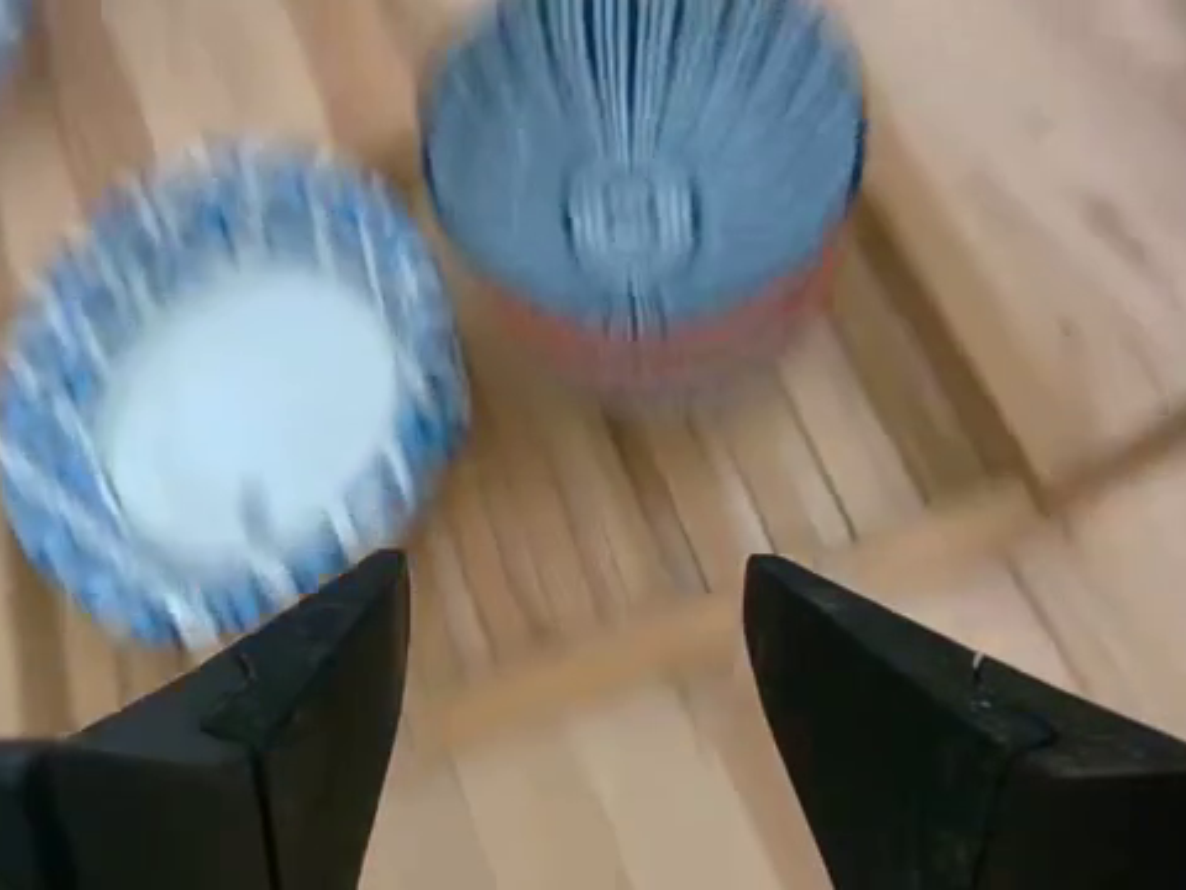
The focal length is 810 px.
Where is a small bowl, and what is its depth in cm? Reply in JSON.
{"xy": [231, 391], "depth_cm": 31.9}
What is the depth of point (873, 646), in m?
0.08
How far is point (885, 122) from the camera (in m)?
0.32
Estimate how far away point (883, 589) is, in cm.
26.8
